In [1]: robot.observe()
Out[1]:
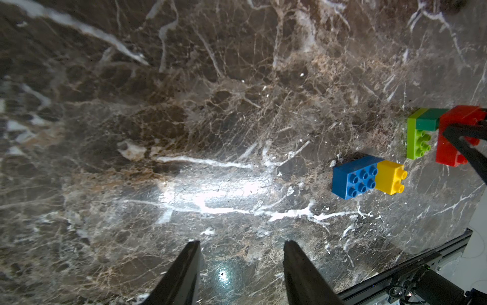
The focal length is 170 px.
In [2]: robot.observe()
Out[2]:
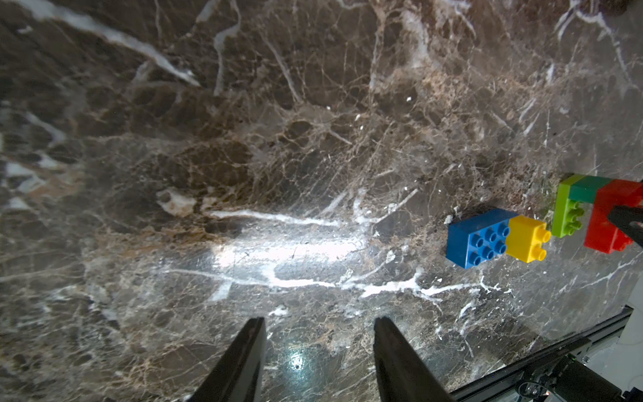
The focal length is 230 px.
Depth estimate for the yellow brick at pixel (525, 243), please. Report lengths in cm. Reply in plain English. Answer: Close to 18.7 cm.
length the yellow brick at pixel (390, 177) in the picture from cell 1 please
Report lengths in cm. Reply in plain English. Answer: Maybe 3.4 cm.
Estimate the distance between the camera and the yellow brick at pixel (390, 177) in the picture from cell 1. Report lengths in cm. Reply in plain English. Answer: 19.2 cm from the camera.
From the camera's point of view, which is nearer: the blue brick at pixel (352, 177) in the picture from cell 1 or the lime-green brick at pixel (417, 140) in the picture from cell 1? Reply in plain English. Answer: The blue brick is closest.
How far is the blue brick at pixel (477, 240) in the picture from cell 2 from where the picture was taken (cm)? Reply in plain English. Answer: Close to 18.0 cm.
